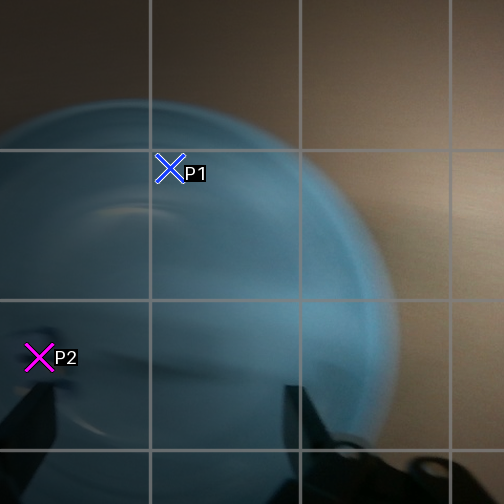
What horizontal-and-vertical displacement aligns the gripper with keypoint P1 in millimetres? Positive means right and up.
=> 0, 98
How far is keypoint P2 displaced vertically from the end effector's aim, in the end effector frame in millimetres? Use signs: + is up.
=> 13
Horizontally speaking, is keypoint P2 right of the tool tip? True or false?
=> false
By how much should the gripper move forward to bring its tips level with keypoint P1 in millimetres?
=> 15
